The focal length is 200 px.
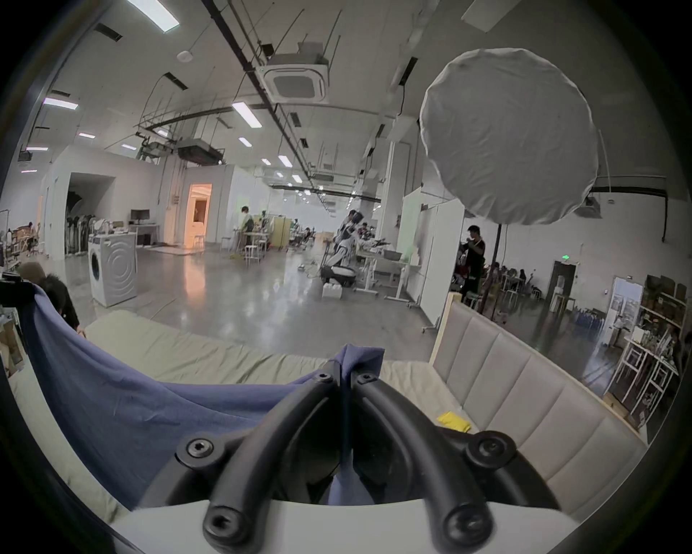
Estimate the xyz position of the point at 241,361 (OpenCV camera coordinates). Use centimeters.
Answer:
(-45.1, 36.3, 75.9)

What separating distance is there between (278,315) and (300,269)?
2.634m

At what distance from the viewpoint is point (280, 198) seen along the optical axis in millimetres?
6658

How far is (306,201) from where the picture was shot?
21.834 ft

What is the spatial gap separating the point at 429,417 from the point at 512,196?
984 mm

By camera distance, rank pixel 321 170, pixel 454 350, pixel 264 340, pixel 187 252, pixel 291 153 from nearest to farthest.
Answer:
pixel 454 350
pixel 264 340
pixel 187 252
pixel 291 153
pixel 321 170

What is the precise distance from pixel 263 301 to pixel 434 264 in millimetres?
2614

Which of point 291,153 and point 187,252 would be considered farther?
point 291,153

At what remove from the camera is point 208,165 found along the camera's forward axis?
545.9 cm

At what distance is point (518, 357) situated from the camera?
44.8 centimetres

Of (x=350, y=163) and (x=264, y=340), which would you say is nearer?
(x=264, y=340)

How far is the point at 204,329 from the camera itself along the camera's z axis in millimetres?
1751

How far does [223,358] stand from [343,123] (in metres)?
6.962

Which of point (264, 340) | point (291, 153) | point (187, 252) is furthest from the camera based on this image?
point (291, 153)

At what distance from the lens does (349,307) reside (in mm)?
3084

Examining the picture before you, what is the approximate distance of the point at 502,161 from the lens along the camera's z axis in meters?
0.599

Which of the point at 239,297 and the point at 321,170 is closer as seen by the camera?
the point at 239,297

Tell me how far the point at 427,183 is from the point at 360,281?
13.100ft

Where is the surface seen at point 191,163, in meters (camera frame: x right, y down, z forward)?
(-5.763, -4.215, 5.393)

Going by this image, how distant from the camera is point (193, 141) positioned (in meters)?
4.107

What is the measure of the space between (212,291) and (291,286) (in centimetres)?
145.5

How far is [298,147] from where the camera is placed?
20.783 feet

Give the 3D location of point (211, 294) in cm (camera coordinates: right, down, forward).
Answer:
(-205.0, 25.5, 267.8)
